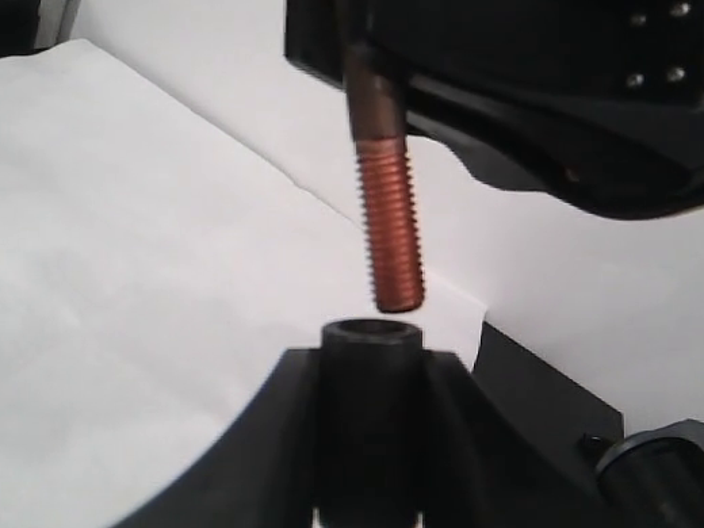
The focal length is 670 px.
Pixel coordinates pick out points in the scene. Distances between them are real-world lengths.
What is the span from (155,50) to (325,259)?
31.8cm

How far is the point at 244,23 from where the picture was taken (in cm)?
69.9

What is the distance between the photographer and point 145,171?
0.638 metres

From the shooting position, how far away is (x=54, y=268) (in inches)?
19.61

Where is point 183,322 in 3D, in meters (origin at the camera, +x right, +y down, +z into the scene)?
(-0.129, 0.045, 0.518)

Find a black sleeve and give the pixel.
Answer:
(370, 451)

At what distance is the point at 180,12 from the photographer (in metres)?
0.718

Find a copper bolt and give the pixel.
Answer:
(386, 222)

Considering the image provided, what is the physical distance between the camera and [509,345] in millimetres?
721

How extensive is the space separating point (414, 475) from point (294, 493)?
0.089ft

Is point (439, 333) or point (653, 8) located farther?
point (439, 333)

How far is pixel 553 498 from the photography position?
74 millimetres

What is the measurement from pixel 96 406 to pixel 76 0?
1.726 feet

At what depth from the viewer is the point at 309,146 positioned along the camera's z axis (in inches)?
28.97

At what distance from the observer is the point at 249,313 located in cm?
56.1

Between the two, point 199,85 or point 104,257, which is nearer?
point 104,257

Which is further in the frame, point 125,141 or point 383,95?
point 125,141

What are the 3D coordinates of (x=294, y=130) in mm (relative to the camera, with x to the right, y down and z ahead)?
(-64, -148, 734)

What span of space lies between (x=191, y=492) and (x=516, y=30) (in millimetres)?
75
